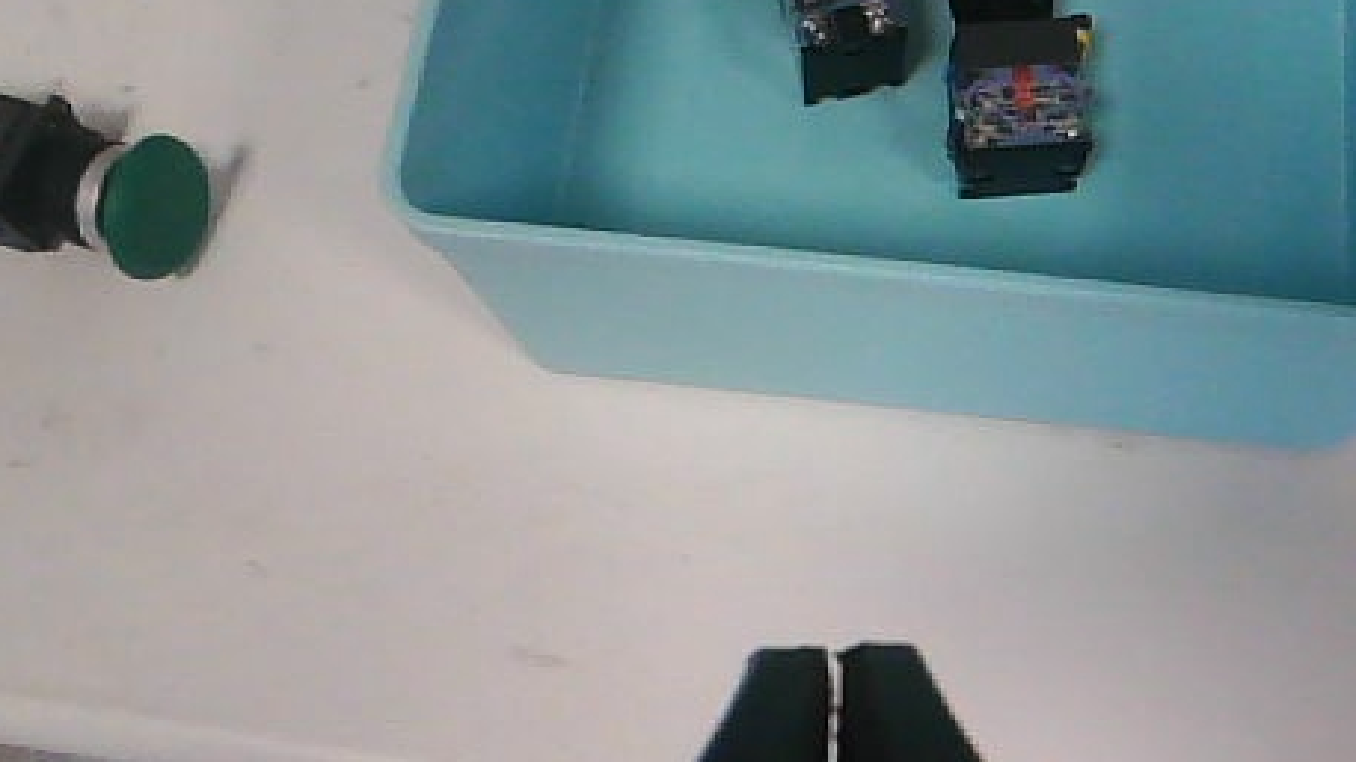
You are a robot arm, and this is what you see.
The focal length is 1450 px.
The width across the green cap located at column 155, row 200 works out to 3 cm.
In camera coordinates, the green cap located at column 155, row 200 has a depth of 38 cm.
